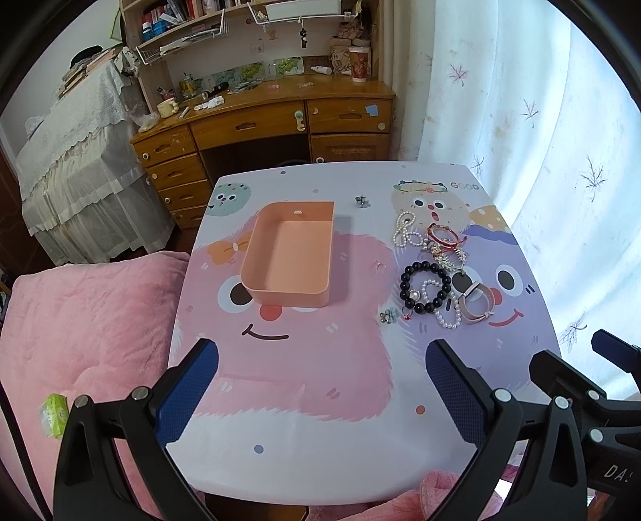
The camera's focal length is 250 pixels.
I need the 3D location of the wooden dresser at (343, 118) in the camera's coordinate frame (x right, y down, z forward). What is it in centimeters? 9.6, -59.7, 82.7
